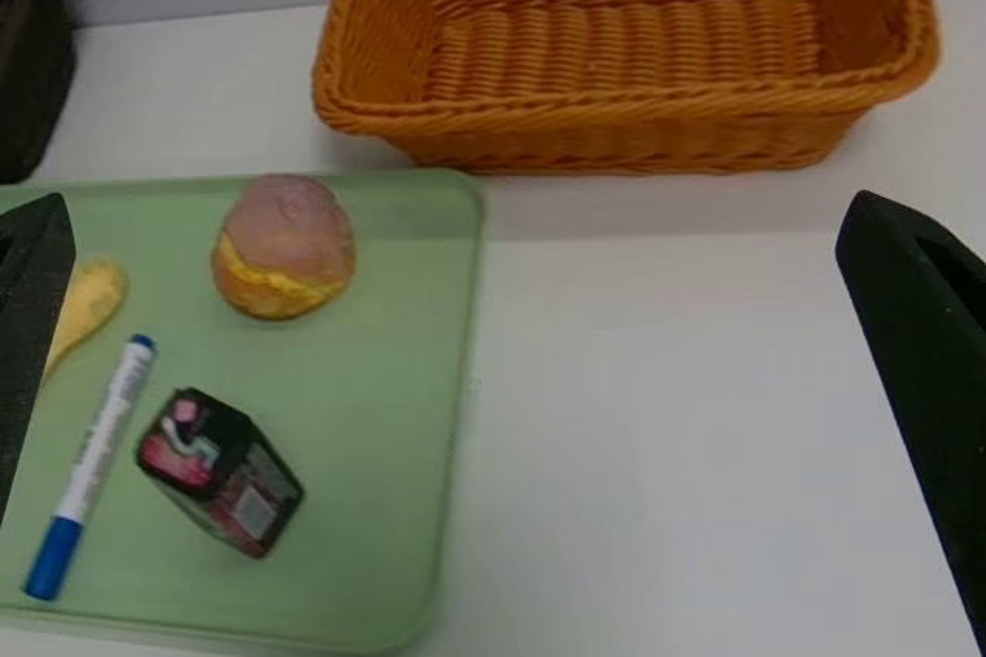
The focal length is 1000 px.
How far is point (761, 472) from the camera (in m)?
0.42
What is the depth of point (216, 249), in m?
0.52
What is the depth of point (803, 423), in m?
0.43
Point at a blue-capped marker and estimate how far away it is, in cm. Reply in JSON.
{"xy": [128, 380], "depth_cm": 52.3}
